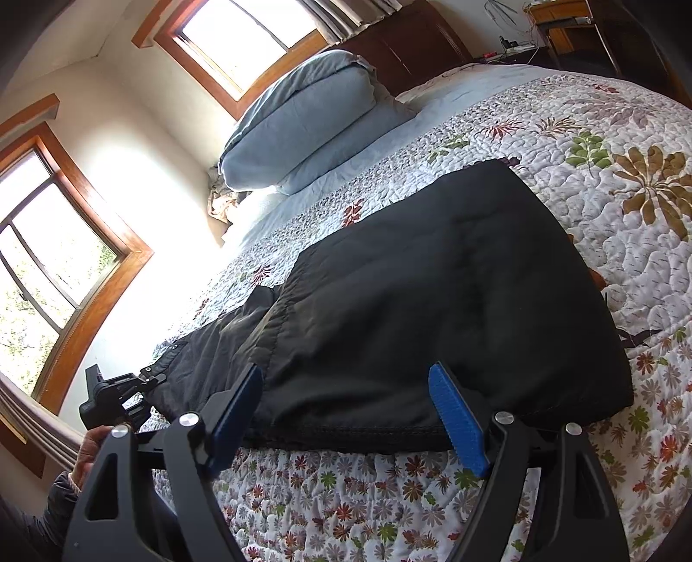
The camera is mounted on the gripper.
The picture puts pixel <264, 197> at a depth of 116.1 cm.
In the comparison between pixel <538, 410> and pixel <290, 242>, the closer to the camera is pixel <538, 410>.
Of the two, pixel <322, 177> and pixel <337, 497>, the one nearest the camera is pixel <337, 497>.
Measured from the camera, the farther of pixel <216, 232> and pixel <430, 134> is pixel <216, 232>.
